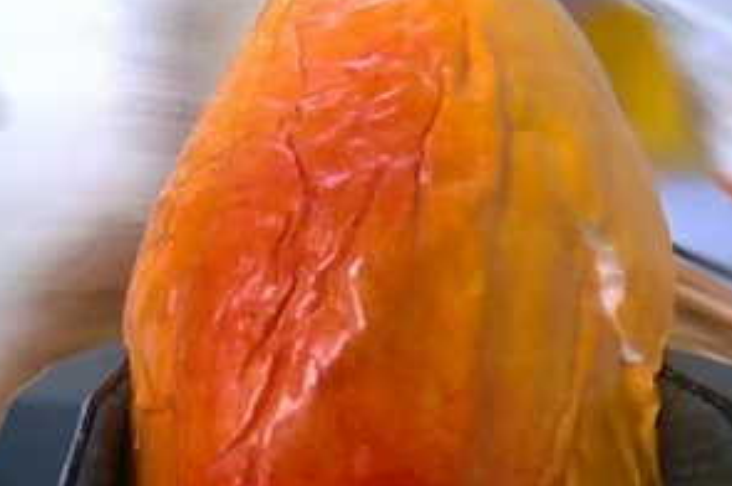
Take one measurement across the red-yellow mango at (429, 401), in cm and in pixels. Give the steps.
Actual size ≈ 4.2 cm
Edges: (132, 390), (657, 411)
Size in pixels = sqrt((657 - 132)^2 + (411 - 390)^2) = 525 px
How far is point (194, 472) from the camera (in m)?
0.07
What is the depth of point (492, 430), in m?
0.07
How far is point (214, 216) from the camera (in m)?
0.08
